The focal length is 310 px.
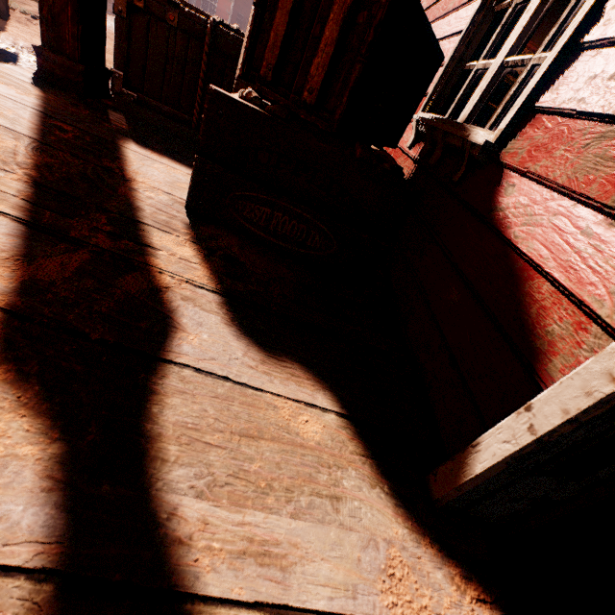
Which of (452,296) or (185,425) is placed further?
(452,296)

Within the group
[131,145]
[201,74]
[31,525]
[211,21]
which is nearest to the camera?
[31,525]

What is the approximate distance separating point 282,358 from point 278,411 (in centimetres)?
22

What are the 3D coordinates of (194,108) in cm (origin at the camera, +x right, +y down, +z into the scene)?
(-105, -186, 287)

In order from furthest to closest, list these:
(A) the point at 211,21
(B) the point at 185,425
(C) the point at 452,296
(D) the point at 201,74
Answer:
(D) the point at 201,74 > (A) the point at 211,21 > (C) the point at 452,296 > (B) the point at 185,425

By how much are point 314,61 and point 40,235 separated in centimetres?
134

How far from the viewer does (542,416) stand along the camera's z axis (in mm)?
704

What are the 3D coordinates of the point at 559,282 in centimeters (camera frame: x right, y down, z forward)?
(73, -7, 89)

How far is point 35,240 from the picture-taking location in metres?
1.06

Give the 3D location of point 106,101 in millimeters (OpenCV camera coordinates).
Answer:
(-1626, -1665, 2484)

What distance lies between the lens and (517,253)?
1.10m

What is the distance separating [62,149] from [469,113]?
231 centimetres

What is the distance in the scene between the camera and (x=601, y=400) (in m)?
0.61

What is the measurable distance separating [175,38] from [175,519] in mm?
3429

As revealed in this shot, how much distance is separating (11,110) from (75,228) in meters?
1.20

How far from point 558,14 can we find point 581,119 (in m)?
5.61

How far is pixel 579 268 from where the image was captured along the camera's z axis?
0.86 meters

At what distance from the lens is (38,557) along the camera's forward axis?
53 centimetres

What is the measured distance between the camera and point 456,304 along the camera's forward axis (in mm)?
1305

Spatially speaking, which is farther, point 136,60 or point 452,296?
point 136,60

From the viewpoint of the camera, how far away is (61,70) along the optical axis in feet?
7.38

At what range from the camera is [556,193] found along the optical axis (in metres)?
1.03

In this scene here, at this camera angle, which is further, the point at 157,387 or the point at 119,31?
the point at 119,31
